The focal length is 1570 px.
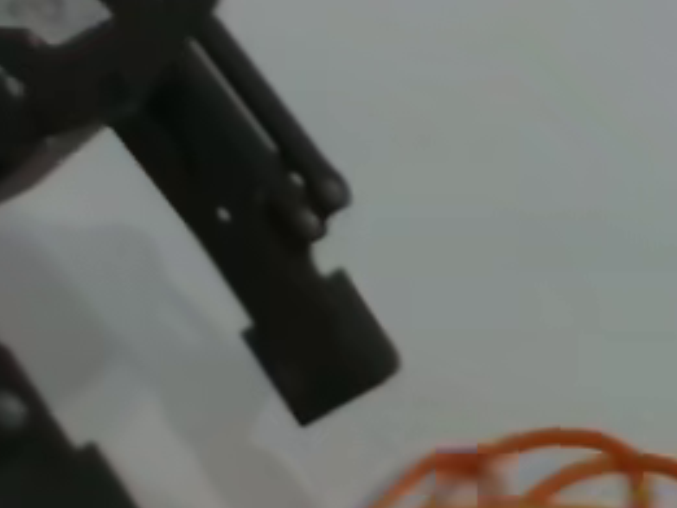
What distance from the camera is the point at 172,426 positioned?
29.4cm

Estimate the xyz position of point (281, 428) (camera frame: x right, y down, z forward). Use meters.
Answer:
(-0.011, 0.034, 0.304)

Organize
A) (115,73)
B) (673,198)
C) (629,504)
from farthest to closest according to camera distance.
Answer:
(673,198) → (629,504) → (115,73)

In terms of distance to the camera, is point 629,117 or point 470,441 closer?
point 470,441

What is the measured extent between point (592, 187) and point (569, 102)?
33mm

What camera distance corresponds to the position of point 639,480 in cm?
32.6

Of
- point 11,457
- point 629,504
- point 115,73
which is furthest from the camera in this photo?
point 629,504

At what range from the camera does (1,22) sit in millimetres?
199

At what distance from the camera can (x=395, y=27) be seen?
0.412m

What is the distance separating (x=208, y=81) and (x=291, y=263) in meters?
0.029

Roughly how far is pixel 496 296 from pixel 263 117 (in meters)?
0.135

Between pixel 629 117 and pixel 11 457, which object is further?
pixel 629 117

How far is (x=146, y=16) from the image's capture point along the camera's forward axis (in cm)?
21.5

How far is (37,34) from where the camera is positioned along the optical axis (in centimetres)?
20.1

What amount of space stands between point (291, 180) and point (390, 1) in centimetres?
19.7

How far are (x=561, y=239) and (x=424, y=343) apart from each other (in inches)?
2.42

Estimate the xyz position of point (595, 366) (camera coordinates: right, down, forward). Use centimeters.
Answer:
(5.8, 2.6, 35.4)

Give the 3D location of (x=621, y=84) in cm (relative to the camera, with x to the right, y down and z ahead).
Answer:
(7.9, -4.8, 44.0)

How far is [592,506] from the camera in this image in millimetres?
310

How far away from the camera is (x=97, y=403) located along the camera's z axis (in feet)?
0.953

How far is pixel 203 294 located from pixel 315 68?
0.088m

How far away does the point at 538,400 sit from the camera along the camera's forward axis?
339mm
